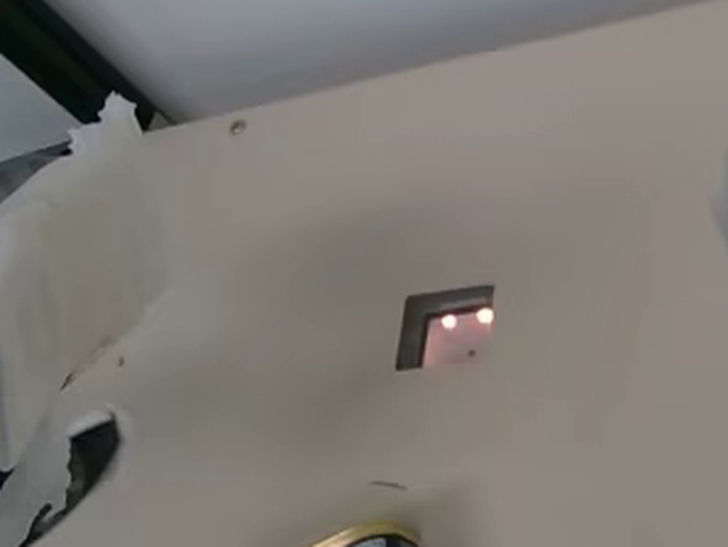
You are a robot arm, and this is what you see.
Q1. What's the length of the vector from the spot at pixel <348, 20> to the spot at pixel <243, 130> (mm)?
A1. Roughly 125 millimeters.

Q2. What's the length of the vector from the spot at pixel <726, 440> to the spot at pixel <467, 233> (mm)?
A2. Roughly 220 millimeters.

Q3. What's the length of the vector from the spot at pixel <592, 62> to the spot at pixel <587, 438> (mm)?
A3. Roughly 268 millimeters.

Q4. Could you estimate how far the spot at pixel <726, 440> is from the camera (mm)?
A4. Somewhere near 473 millimeters.

Q5. the spot at pixel <592, 62> further from lens than the spot at pixel <348, 20>
Write 1 for yes and 0 for no.
A5. 0

Q6. In this picture, how far from the camera is the spot at pixel <587, 438> (mm)?
A6. 514 millimeters or so.

Q7. Is the spot at pixel <243, 130> more than 2000 millimeters from where the picture was taken? Write 1 for yes and 0 for no.
A7. 0

